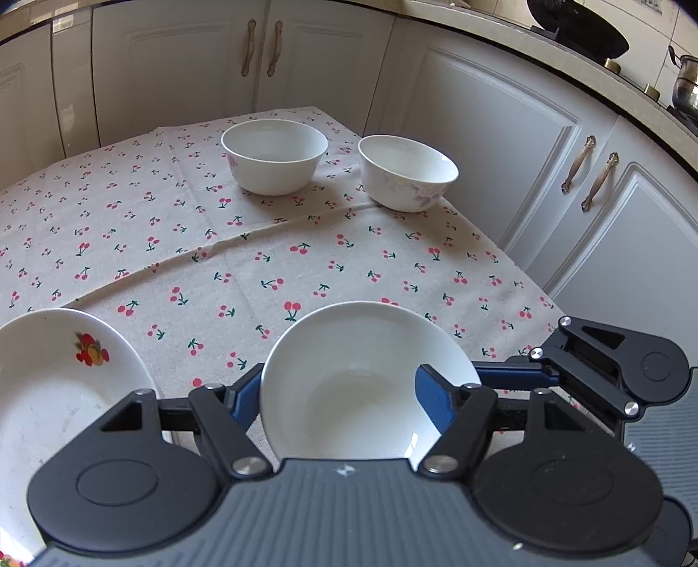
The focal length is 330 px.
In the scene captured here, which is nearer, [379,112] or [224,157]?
[224,157]

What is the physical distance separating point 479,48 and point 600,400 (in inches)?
30.17

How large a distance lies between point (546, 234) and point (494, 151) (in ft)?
0.74

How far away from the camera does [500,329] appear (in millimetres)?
257

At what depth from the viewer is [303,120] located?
46.7cm

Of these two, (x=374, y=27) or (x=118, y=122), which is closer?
(x=118, y=122)

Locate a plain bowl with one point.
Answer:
[274,156]

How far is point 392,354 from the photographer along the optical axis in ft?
0.55

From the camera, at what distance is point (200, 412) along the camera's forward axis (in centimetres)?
7.9

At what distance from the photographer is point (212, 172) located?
1.080ft

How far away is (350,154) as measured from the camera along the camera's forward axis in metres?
0.41

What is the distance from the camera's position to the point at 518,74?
1.650 ft

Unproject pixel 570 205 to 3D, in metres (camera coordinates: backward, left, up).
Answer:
(-0.533, -0.459, 0.180)

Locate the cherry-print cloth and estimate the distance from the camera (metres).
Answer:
(305, 261), 0.266 metres

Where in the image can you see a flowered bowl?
(407, 174)

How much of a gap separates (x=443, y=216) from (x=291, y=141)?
19.3 cm

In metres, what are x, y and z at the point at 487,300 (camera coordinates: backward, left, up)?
(-0.278, -0.129, -0.007)

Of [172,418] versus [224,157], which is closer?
[172,418]

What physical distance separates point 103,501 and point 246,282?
8.12 inches

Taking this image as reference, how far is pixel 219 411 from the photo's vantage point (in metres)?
0.08

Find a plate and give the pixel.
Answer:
[56,393]
